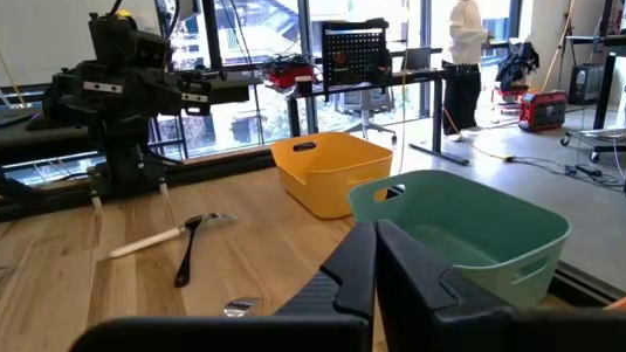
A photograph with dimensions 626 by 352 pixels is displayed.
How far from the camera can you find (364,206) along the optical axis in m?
0.433

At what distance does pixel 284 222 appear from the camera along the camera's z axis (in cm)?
55.2

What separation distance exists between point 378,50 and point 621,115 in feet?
7.915

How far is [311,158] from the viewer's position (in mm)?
710

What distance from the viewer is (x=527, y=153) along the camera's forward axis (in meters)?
3.227

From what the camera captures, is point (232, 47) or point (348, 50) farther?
point (232, 47)

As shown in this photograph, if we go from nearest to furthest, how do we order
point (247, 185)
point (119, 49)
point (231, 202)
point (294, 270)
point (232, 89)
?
point (294, 270), point (119, 49), point (231, 202), point (247, 185), point (232, 89)

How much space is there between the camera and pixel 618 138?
115.90 inches

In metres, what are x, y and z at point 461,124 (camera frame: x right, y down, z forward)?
(1.523, -0.528, 3.788)

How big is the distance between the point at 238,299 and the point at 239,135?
3.302m

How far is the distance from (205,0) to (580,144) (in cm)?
345.2

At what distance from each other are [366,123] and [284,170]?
11.176ft

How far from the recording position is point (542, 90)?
4829 millimetres

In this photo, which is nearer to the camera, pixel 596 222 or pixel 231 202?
pixel 231 202

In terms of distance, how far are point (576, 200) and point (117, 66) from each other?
2698 millimetres

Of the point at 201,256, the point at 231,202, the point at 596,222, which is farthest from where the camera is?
the point at 596,222

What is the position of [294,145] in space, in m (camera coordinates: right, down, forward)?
(-0.033, -0.055, 0.693)

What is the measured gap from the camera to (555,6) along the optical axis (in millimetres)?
4614

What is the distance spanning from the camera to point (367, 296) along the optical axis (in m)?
0.063

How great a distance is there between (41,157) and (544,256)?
1.089 metres

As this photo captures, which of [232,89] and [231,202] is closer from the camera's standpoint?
[231,202]

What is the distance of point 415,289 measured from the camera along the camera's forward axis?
0.215 feet

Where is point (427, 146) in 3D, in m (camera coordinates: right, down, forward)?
(1.105, -0.282, 3.587)
